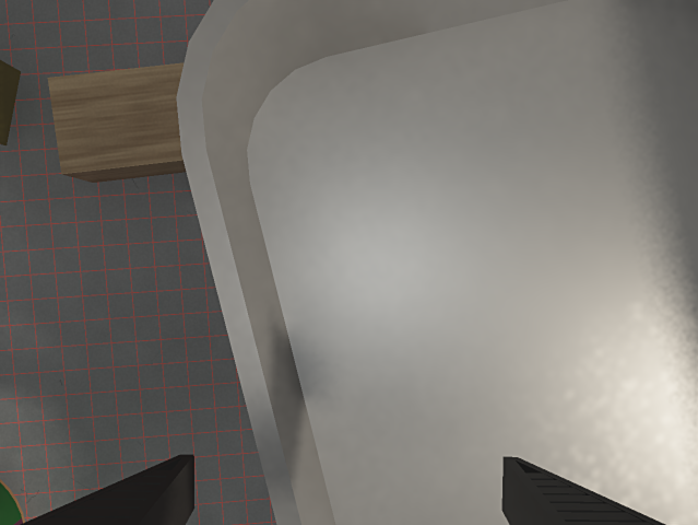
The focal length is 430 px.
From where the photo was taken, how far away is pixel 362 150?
0.14m

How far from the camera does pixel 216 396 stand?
14.8 cm

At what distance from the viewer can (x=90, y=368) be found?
147 millimetres

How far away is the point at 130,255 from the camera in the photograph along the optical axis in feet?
0.48

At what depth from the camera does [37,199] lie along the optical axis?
0.474ft

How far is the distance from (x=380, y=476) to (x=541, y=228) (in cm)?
10.2

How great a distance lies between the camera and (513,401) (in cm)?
14.8

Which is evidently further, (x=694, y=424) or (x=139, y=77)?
(x=694, y=424)

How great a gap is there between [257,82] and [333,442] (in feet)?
0.39

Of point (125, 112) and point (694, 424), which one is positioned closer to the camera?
point (125, 112)

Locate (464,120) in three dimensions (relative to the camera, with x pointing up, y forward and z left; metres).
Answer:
(0.048, 0.145, -0.039)

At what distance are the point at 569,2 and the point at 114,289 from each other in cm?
18.2

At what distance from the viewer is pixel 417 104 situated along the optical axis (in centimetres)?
14.4

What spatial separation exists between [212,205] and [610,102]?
0.447ft

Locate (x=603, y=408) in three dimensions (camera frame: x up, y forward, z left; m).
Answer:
(-0.051, 0.149, -0.089)

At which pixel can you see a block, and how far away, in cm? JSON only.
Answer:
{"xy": [118, 123], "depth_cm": 12.8}

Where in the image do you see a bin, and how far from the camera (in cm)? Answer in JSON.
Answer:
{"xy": [454, 247], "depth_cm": 14.6}

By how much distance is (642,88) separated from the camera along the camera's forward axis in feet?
0.48
